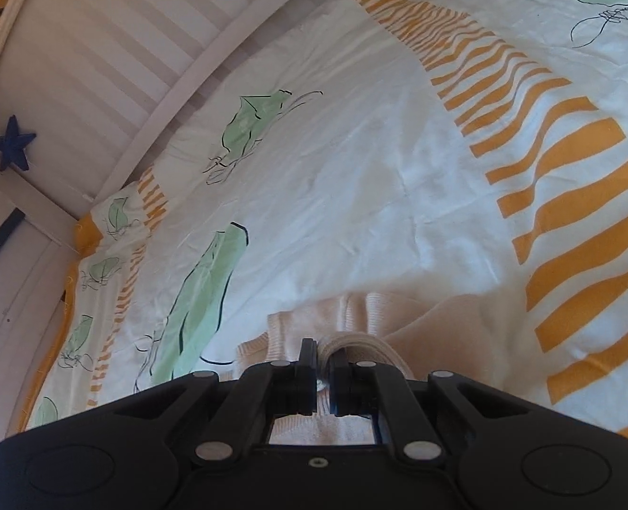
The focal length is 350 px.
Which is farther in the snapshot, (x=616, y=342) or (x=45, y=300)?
(x=45, y=300)

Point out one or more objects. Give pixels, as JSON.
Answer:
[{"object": "blue star", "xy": [15, 143]}]

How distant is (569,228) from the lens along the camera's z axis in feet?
0.44

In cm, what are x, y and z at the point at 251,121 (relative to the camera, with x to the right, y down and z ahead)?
(-14.9, -31.6, 78.7)

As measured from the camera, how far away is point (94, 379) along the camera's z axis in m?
0.64

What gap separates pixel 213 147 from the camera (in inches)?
34.18

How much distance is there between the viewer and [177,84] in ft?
2.98

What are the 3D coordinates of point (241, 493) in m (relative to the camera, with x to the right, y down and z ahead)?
(-0.012, 0.037, 0.045)

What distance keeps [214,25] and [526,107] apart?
37.46 inches

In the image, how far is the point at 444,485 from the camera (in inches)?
1.80

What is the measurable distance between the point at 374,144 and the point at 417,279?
168 mm

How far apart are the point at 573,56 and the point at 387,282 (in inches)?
9.04

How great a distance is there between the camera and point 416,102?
1.023 ft

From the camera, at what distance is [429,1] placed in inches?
19.20

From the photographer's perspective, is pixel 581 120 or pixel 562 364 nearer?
pixel 562 364

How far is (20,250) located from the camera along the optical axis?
3.242 ft

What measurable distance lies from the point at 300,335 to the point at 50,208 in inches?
56.89

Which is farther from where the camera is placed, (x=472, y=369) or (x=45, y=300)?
(x=45, y=300)
